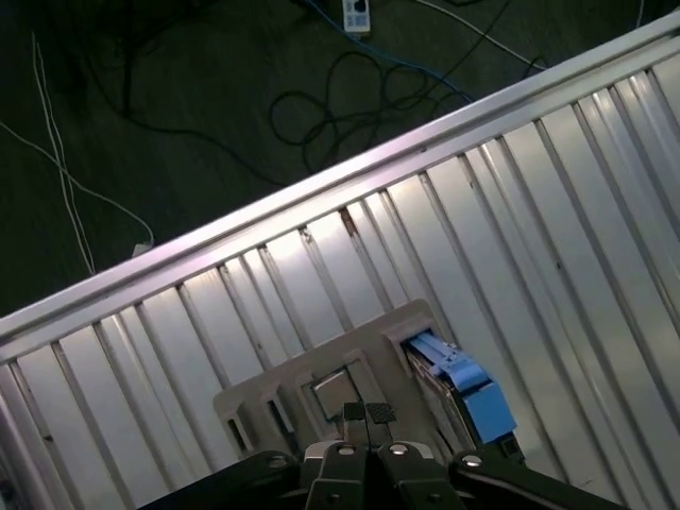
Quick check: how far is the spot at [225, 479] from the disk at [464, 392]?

Around 6.1 inches

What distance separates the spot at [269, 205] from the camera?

Around 14.8 inches

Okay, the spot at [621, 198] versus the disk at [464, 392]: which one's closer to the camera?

The disk at [464, 392]

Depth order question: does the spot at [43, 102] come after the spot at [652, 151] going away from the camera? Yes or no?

Yes

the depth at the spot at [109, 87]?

Around 47.3 inches

